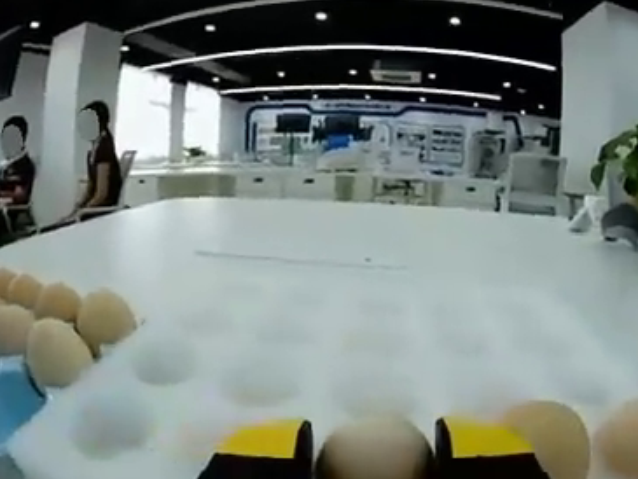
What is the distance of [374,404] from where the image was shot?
5.80 inches

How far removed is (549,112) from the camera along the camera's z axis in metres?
4.837

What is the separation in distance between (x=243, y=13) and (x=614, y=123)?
171.51 inches

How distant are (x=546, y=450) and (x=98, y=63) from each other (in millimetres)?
5017

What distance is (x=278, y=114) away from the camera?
18.949 ft

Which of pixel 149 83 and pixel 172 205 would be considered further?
pixel 149 83

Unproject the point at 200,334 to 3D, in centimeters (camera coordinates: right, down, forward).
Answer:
(-7.2, 5.6, 20.8)

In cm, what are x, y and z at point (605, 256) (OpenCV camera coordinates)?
(49.4, 2.7, 50.0)

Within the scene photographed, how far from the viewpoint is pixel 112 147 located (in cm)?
200.3

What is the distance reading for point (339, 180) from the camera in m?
2.822

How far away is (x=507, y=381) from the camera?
6.11 inches

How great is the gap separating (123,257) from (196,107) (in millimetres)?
5735

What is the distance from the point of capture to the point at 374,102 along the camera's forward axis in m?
5.602

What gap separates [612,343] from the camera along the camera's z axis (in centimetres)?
22.7

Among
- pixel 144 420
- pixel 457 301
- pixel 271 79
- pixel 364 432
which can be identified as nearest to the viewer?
pixel 364 432

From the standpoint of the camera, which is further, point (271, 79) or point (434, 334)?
point (271, 79)

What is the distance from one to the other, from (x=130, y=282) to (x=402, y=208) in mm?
722

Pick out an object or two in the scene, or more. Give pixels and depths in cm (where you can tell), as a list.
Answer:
- white table (464, 235)
- tan egg (374, 469): 8.7 cm
